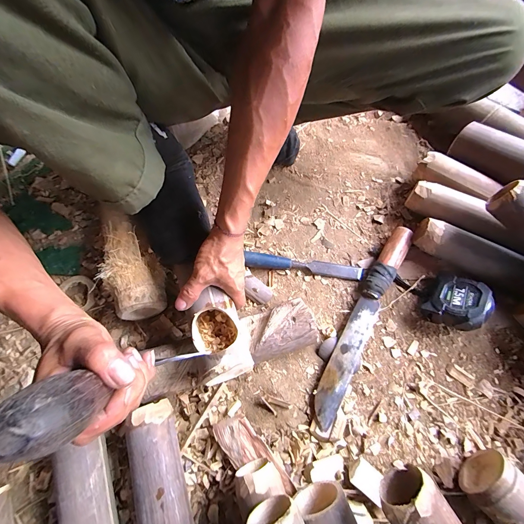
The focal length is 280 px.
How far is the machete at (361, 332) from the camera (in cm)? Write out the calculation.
Edges: (401, 226), (316, 426)
True span ~ 34.9 cm
Span in the image = sqrt((401 - 316)**2 + (426 - 226)**2) = 217 px
Depth = focal length * true span / span in the image = 280 * 34.9 / 217 = 45.0 cm
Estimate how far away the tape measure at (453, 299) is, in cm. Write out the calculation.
Edges: (426, 293), (492, 313)
True span ~ 11.0 cm
Span in the image = sqrt((492 - 426)**2 + (313 - 293)**2) = 69 px
Depth = focal length * true span / span in the image = 280 * 11.0 / 69 = 44.6 cm
